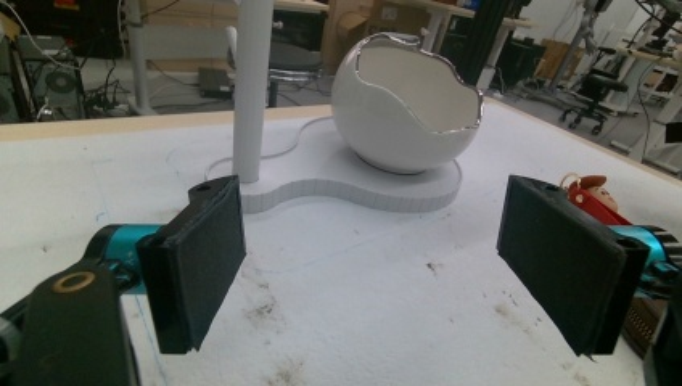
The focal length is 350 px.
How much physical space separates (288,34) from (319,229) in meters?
2.758

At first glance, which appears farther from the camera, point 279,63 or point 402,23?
point 402,23

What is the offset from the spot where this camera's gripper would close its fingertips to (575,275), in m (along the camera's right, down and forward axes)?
(0.041, 0.011, -0.038)

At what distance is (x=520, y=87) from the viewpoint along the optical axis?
12.148ft

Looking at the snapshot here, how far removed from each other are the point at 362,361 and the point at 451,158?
0.625 ft

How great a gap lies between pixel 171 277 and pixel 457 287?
0.674 ft

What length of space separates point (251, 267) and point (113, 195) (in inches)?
4.58

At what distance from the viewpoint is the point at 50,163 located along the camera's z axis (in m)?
0.255

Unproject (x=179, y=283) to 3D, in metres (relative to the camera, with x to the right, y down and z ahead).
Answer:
(-0.031, 0.018, 0.067)

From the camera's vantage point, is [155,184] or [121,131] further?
[121,131]

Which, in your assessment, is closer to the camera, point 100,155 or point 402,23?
point 100,155

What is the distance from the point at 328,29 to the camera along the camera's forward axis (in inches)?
103.49

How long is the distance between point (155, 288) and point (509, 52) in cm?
412.4

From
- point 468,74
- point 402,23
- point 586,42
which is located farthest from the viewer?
point 586,42

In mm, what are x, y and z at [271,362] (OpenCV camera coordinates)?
(-33, 81, 165)

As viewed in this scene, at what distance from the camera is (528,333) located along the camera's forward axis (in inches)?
8.35

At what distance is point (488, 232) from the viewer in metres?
0.296

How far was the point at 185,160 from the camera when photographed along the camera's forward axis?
0.295 m

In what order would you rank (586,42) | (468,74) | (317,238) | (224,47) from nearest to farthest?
1. (317,238)
2. (468,74)
3. (224,47)
4. (586,42)

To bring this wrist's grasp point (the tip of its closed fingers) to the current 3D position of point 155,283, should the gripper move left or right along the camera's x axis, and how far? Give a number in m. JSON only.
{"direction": "left", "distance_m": 0.045}

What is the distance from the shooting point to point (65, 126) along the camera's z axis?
0.304 metres

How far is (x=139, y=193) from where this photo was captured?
0.247 metres

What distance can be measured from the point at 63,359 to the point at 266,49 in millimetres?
209

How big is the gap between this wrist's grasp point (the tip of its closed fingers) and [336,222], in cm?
15.3

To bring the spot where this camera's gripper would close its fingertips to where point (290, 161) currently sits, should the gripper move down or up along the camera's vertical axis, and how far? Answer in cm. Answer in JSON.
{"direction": "up", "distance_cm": 3.5}

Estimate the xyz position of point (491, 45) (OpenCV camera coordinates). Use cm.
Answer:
(59.3, -58.2, 137.2)

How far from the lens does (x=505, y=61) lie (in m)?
3.566
